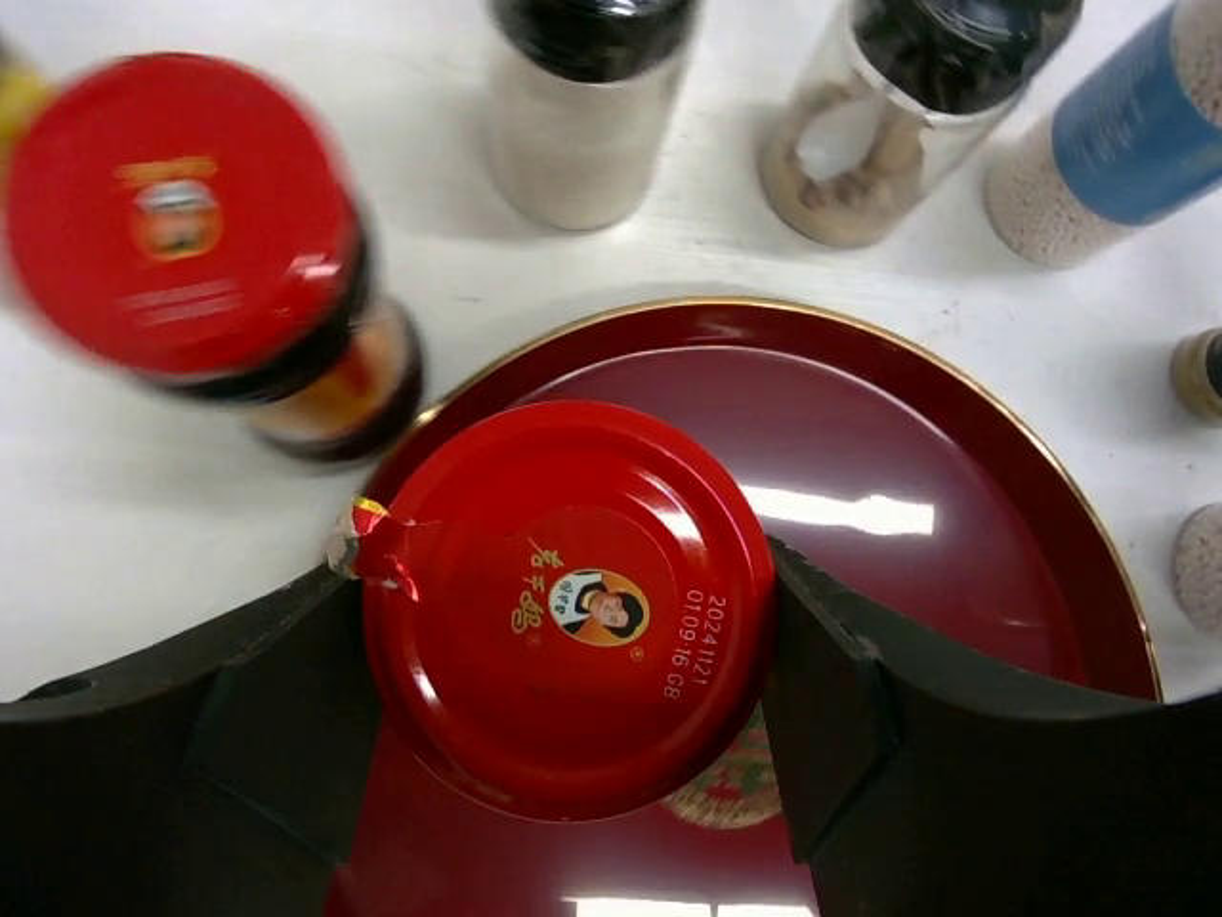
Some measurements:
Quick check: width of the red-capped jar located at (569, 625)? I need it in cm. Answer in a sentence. A grasp on the red-capped jar located at (569, 625) requires a jaw opening of about 6.2 cm.
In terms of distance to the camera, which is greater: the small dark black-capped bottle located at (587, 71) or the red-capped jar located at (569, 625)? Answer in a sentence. Comparing how far the small dark black-capped bottle located at (587, 71) and the red-capped jar located at (569, 625) are from the camera, the farther is the small dark black-capped bottle.
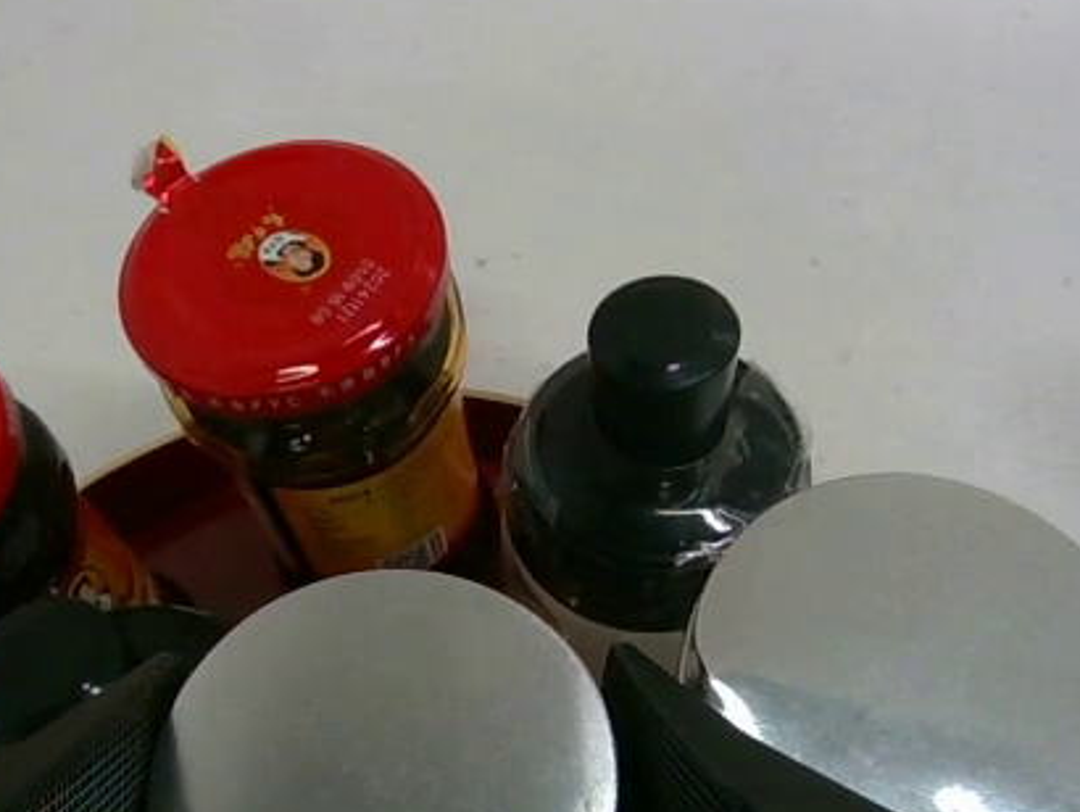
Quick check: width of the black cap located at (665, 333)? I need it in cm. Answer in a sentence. A grasp on the black cap located at (665, 333) requires a jaw opening of about 2.2 cm.
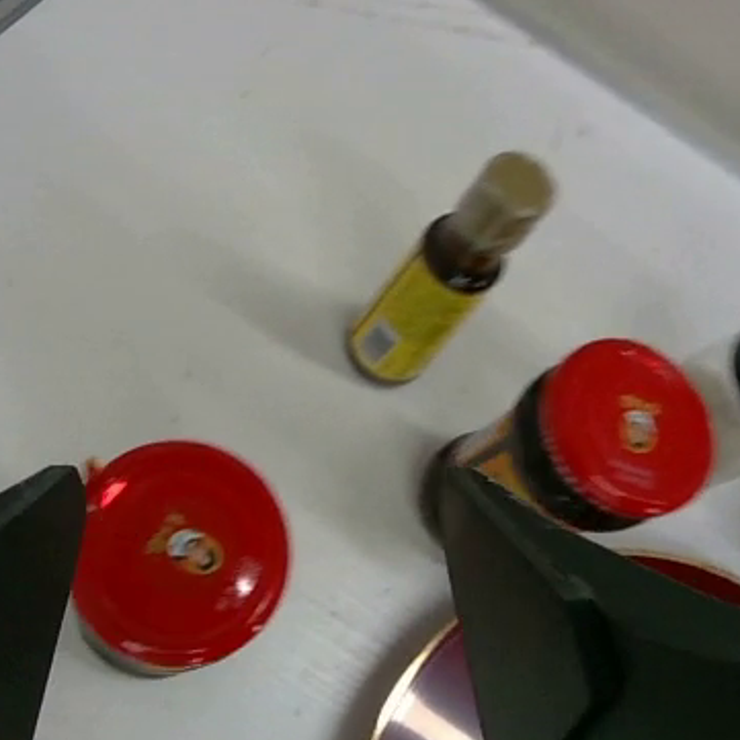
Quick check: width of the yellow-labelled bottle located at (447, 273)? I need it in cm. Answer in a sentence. A grasp on the yellow-labelled bottle located at (447, 273) requires a jaw opening of about 3.2 cm.
